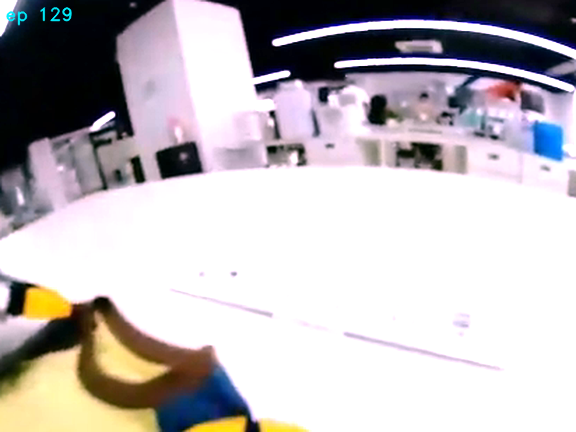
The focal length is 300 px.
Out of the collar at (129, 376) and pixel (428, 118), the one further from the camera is pixel (428, 118).
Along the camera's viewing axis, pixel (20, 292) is 116 mm out.
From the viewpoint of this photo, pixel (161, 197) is 772 mm away.
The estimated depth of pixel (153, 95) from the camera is 2589 mm.
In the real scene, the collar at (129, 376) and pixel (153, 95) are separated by 3052 mm, point to point.
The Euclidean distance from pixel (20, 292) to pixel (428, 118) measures 6230 mm.
